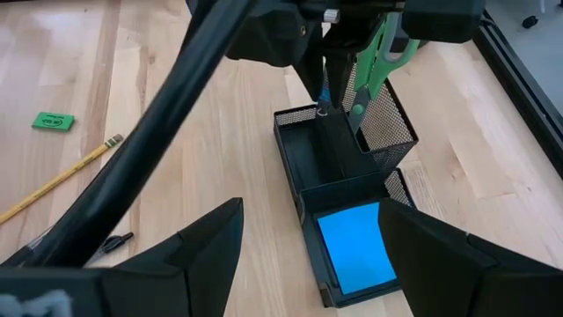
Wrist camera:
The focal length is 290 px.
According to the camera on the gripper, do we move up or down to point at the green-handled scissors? Up.
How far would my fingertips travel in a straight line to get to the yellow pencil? 12.3 in.
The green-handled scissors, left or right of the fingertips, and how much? Right 2.9 in.
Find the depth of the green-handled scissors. 10.2 in.
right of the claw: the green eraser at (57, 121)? No.
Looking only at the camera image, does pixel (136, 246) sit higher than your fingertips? No.
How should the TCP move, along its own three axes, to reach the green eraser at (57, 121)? Left 11.3 in; down 0.9 in; forward 9.5 in.
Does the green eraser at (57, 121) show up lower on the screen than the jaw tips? No.
